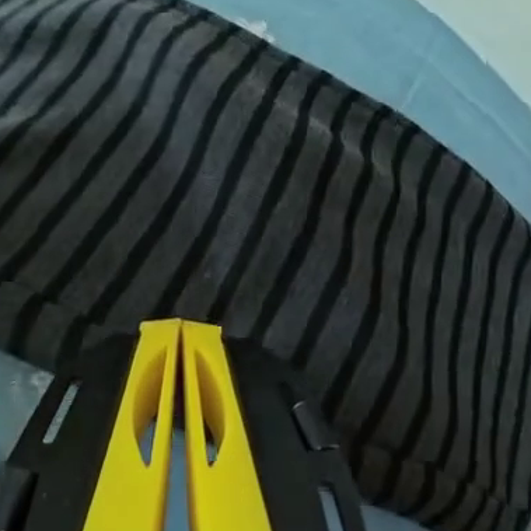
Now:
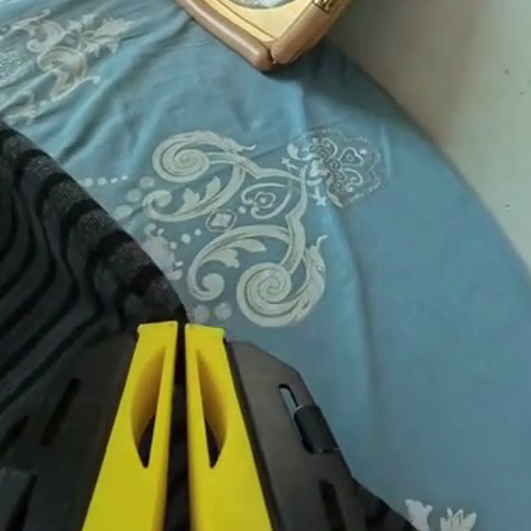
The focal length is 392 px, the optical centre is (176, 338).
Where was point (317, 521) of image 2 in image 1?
on the gripper
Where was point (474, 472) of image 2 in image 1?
out of view
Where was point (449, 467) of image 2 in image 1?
out of view
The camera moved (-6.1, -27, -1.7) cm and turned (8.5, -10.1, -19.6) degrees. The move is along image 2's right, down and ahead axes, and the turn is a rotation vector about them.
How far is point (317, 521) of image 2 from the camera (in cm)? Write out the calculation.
Same point in image 1: it moves with the camera, so can't triangulate
Depth: about 6.5 cm
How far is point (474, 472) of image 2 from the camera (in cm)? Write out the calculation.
Same point in image 1: out of view, so can't triangulate
Depth: about 24.0 cm
